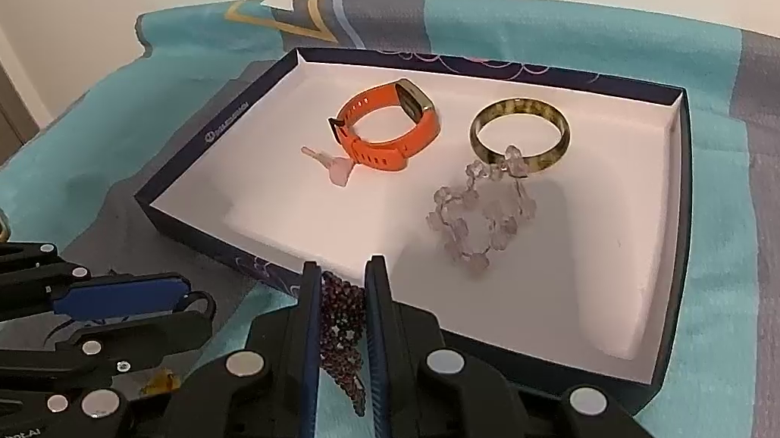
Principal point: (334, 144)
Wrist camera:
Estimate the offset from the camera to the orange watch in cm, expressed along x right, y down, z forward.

[2.9, -0.3, 26.9]

